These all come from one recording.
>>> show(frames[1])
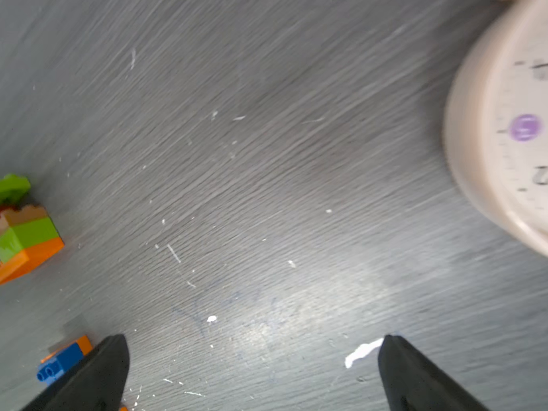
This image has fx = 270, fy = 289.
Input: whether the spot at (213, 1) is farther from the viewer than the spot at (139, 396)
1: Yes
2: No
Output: 2
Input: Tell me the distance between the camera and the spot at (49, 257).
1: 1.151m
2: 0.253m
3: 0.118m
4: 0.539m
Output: 2
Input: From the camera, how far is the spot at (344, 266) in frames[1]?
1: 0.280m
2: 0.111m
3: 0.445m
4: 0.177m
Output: 4
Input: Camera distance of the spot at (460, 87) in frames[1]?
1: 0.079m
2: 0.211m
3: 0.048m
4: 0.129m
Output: 4
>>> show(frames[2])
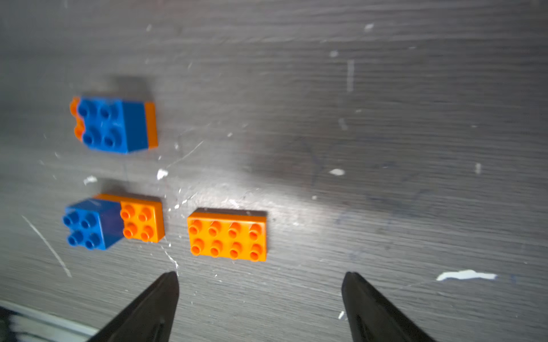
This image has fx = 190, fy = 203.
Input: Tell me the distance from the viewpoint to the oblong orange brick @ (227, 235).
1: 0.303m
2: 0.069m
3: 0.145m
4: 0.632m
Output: 3
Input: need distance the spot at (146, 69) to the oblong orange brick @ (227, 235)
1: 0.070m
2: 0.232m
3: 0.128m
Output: 3
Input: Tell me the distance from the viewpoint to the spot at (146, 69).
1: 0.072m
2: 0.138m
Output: 2
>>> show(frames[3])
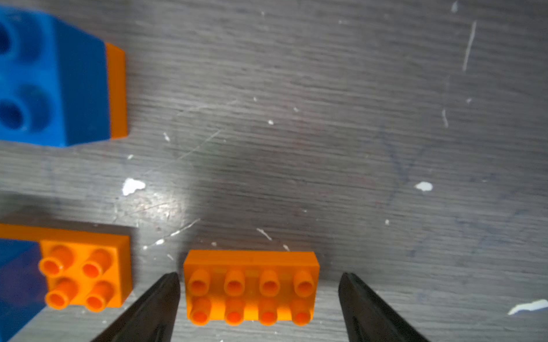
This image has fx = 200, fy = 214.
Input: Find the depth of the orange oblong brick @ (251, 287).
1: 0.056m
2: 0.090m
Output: 2
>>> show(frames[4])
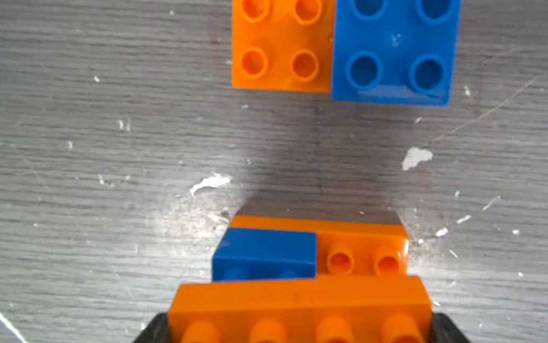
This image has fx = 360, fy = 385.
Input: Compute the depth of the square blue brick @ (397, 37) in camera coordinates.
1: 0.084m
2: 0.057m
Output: 1
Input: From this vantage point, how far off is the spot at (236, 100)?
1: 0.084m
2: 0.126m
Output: 2
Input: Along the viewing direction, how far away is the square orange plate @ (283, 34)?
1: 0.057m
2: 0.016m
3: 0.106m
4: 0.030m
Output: 3
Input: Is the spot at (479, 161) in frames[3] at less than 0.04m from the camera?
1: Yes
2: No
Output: 2
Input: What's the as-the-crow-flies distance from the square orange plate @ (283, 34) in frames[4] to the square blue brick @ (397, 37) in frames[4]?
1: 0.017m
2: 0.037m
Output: 2
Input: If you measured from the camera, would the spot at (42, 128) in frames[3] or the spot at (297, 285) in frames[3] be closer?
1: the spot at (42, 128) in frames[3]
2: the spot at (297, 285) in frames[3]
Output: 1
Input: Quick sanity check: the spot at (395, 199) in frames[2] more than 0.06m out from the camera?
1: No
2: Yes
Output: 2
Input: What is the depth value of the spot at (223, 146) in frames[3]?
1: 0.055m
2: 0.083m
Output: 2
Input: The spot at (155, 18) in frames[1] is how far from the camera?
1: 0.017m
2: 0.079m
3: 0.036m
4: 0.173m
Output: 4
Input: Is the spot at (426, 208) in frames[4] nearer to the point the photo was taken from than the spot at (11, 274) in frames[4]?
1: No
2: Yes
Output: 2
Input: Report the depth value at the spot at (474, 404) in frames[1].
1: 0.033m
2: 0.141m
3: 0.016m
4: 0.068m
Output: 4
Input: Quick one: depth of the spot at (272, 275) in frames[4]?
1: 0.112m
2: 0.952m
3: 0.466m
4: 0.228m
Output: 1
